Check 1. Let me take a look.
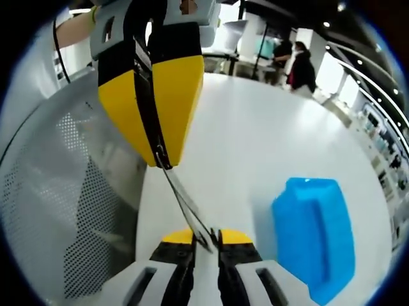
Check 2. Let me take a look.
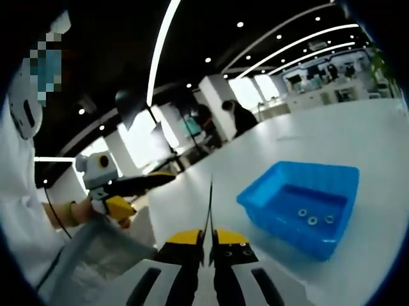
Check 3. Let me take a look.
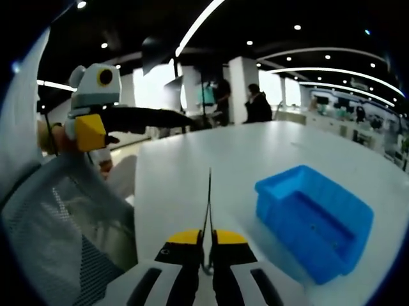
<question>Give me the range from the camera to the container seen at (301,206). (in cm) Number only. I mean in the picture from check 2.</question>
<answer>17.2</answer>
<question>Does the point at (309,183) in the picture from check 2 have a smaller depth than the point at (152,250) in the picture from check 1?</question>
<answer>no</answer>
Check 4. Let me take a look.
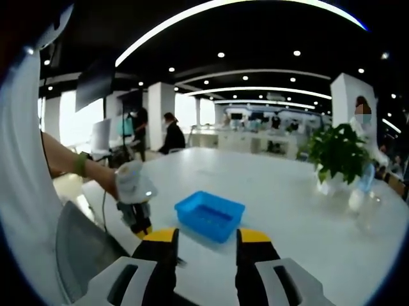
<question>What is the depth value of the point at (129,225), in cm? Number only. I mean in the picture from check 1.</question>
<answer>14.8</answer>
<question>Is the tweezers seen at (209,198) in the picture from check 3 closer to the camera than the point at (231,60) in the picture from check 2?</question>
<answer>yes</answer>
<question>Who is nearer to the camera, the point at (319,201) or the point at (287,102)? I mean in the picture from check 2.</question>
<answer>point at (319,201)</answer>
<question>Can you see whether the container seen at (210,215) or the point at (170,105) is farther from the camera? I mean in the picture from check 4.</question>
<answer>point at (170,105)</answer>
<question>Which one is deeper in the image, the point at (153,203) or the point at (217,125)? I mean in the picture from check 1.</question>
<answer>point at (217,125)</answer>
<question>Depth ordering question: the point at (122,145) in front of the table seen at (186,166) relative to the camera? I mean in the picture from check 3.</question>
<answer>no</answer>
